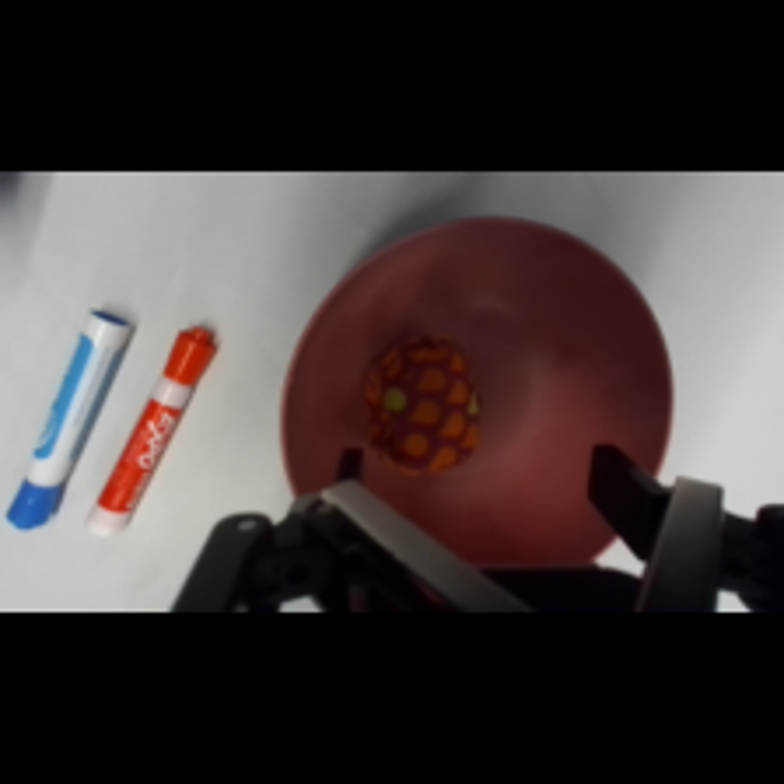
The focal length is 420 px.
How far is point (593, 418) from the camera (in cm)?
23.2
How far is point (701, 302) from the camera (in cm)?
25.0
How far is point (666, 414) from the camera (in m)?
0.204
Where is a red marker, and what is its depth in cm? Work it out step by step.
Location: (194, 348)
Edge pixels: (102, 533), (204, 329)
Apparent size = √((204 - 102)² + (533 - 329)²) = 228 px
Real size ≈ 12.1 cm
Distance from the camera = focal length × real size / apparent size = 420 × 12.1 / 228 = 22.3 cm
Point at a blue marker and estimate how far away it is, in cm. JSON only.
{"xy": [92, 372], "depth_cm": 20.9}
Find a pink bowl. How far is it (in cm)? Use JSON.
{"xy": [568, 358], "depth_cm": 23.3}
